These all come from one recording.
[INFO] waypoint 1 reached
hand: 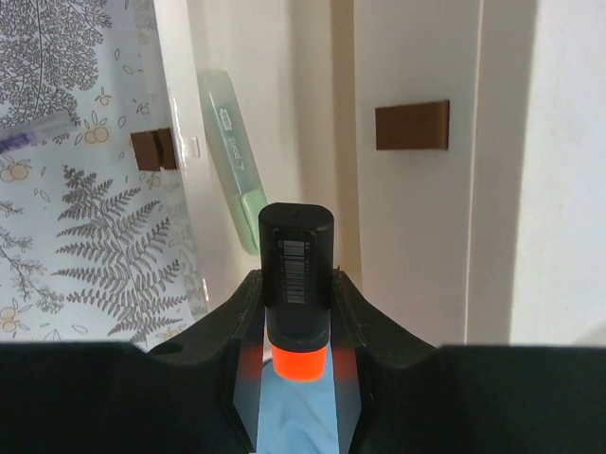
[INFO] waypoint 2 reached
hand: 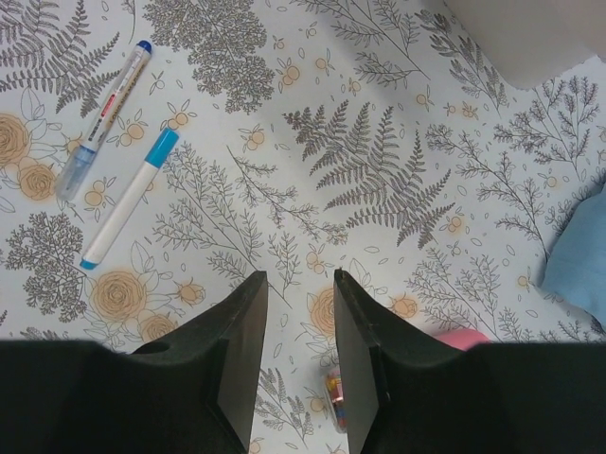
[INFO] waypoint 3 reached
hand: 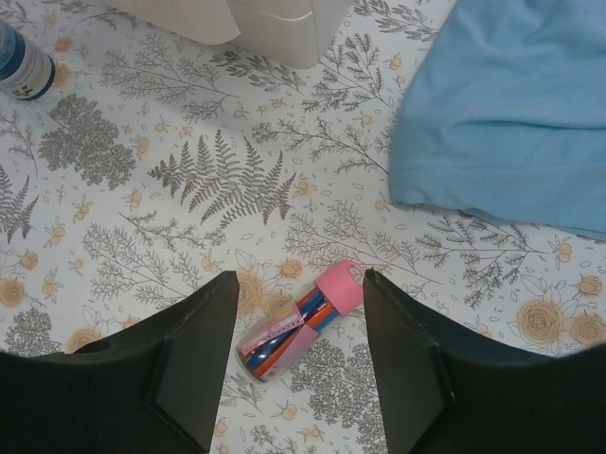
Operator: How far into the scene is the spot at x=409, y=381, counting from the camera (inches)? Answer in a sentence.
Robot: Relative to the camera, the spot at x=409, y=381 sits at a depth of 3.4 inches.
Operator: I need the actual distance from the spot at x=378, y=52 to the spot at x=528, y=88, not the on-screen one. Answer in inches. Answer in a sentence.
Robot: Going straight from the spot at x=378, y=52 to the spot at x=528, y=88 covers 5.8 inches.
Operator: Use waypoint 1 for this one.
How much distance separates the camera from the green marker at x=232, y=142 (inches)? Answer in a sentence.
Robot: The distance from the camera to the green marker at x=232, y=142 is 9.0 inches.
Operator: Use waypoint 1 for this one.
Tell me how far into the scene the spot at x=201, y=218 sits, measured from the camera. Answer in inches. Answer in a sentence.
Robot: The estimated depth of the spot at x=201, y=218 from the camera is 7.0 inches.
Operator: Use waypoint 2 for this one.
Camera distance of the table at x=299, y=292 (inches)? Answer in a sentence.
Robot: The table at x=299, y=292 is at a depth of 11.8 inches.
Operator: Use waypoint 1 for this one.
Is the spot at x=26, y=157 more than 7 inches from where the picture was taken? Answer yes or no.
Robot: yes
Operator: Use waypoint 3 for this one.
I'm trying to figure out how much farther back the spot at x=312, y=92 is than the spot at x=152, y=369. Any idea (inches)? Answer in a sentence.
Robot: The camera's distance to the spot at x=312, y=92 is greater than its distance to the spot at x=152, y=369 by 12.6 inches.
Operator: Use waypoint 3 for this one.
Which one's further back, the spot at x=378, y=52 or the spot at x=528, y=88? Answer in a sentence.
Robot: When the spot at x=378, y=52 and the spot at x=528, y=88 are compared by camera distance, the farther is the spot at x=378, y=52.
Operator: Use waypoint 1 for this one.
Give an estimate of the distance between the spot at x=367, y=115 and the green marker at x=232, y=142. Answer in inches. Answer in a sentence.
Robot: The green marker at x=232, y=142 lies at a distance from the spot at x=367, y=115 of about 3.3 inches.
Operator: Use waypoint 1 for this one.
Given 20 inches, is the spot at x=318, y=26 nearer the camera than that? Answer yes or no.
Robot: yes
